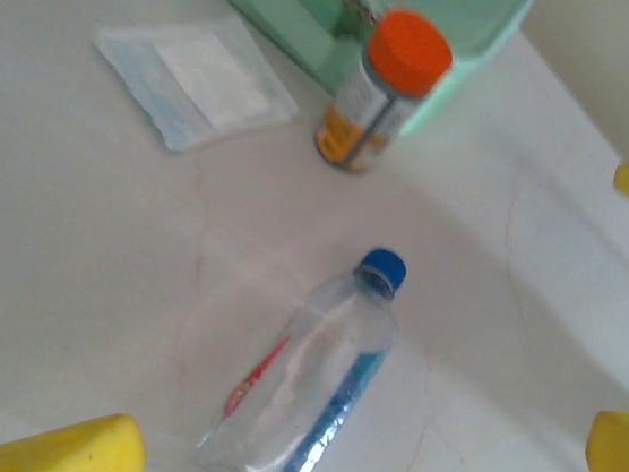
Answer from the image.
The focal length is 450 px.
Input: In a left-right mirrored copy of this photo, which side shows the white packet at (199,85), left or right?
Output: right
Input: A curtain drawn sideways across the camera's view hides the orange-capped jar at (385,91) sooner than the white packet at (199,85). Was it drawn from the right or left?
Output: right
